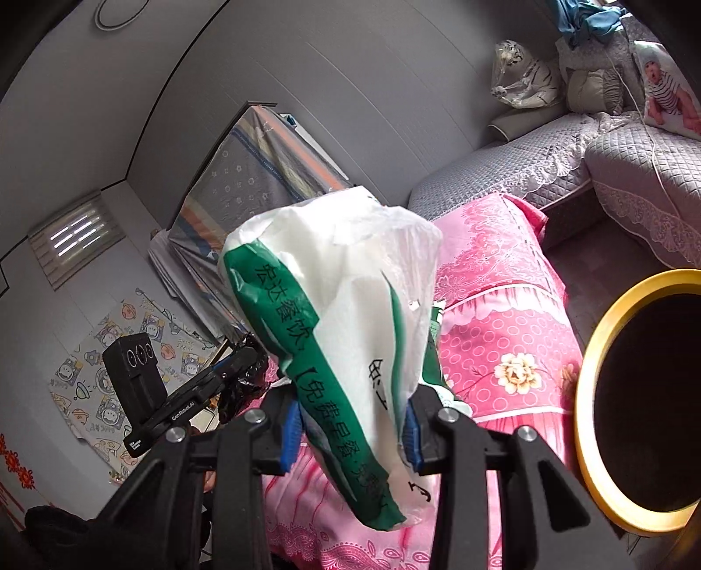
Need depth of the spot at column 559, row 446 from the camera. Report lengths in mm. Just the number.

152

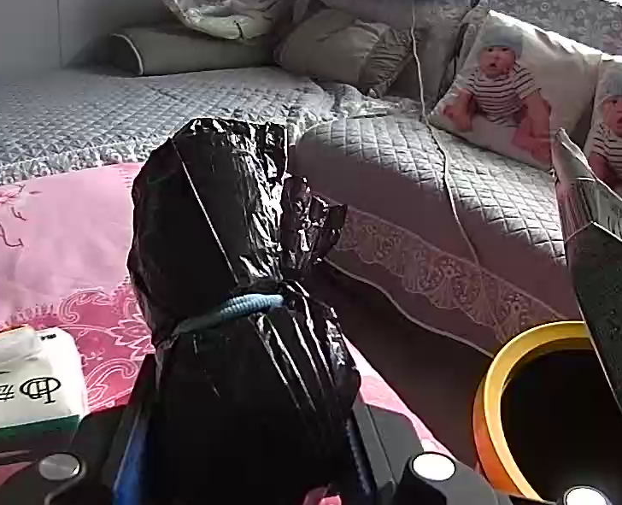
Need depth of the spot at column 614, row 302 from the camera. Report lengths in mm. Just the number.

178

